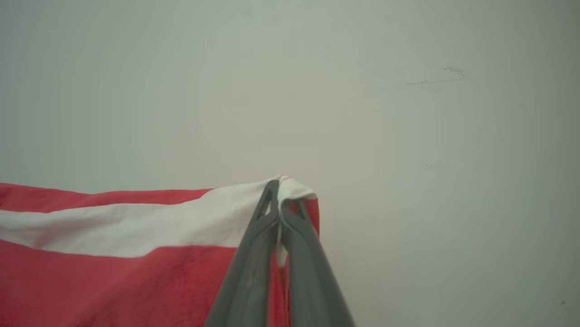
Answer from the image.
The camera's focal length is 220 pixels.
Is point (457,81) less than 20 cm out from the lens?
[A] No [B] Yes
[A]
Give the depth of point (427,56) relative to the camera.
[A] 47.3 cm [B] 30.0 cm [C] 19.1 cm
[B]
I want to know how far point (434,102) is from point (410,91).
[A] 2.0 cm [B] 3.5 cm
[B]
Report the depth value at point (434,102).
[A] 29.8 cm [B] 20.3 cm
[A]
Guess how far point (364,46) is from the lens.
[A] 58.0 cm [B] 32.0 cm
[B]
